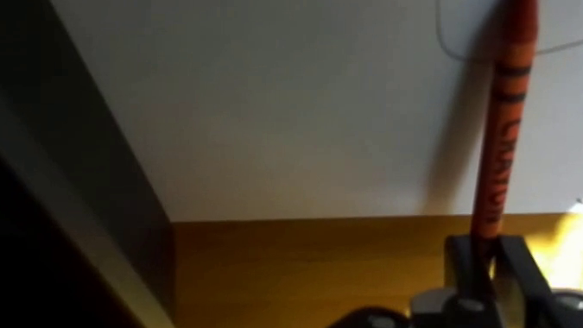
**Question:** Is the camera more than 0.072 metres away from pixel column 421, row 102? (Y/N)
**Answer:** Y

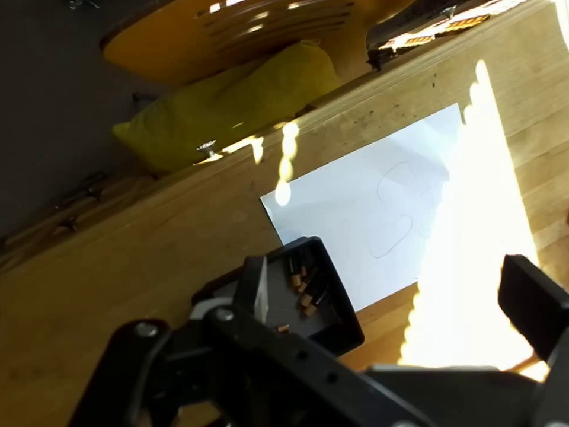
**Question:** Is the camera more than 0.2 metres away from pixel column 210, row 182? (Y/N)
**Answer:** Y

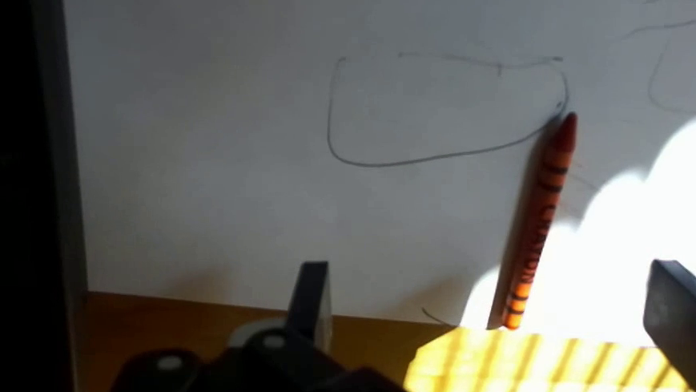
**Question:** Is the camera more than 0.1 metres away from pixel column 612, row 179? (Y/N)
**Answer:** Y

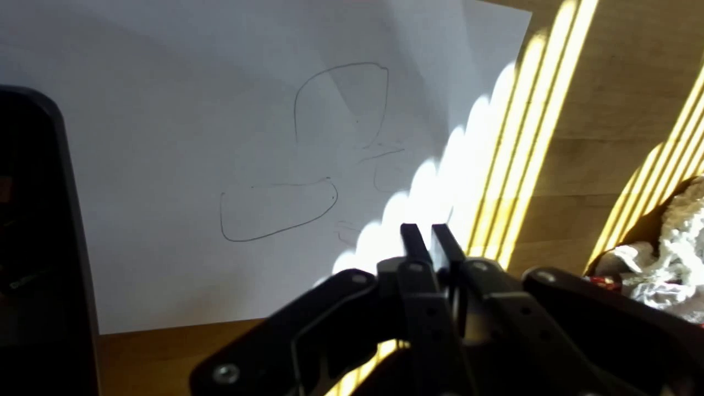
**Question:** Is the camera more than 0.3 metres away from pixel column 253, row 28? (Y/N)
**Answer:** N

